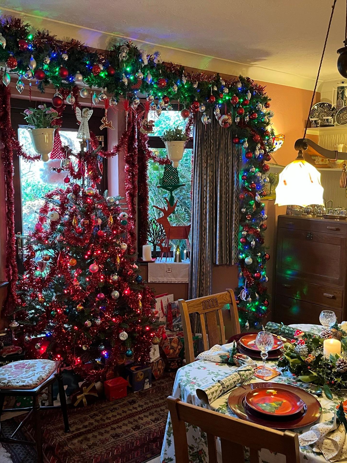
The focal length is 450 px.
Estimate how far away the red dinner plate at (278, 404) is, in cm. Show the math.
Edges: (245, 398), (305, 406)
Real size ≈ 25.0 cm
Size in the image = sqrt((305 - 245)^2 + (406 - 398)^2) = 61 px
Distance = focal length * real size / size in the image = 450 * 25.0 / 61 = 184.4 cm
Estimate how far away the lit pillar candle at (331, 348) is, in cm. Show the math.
Edges: (328, 338), (328, 358)
Real size ≈ 9.3 cm
Size in the image = 358 - 338 = 20 px
Distance = focal length * real size / size in the image = 450 * 9.3 / 20 = 209.2 cm
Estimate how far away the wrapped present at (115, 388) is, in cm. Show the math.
Edges: (103, 384), (127, 384)
Real size ≈ 18.7 cm
Size in the image = 127 - 103 = 24 px
Distance = focal length * real size / size in the image = 450 * 18.7 / 24 = 350.6 cm
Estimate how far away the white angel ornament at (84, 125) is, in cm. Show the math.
Edges: (84, 108), (83, 140)
Real size ≈ 25.6 cm
Size in the image = sqrt((84 - 83)^2 + (140 - 108)^2) = 32 px
Distance = focal length * real size / size in the image = 450 * 25.6 / 32 = 360.0 cm
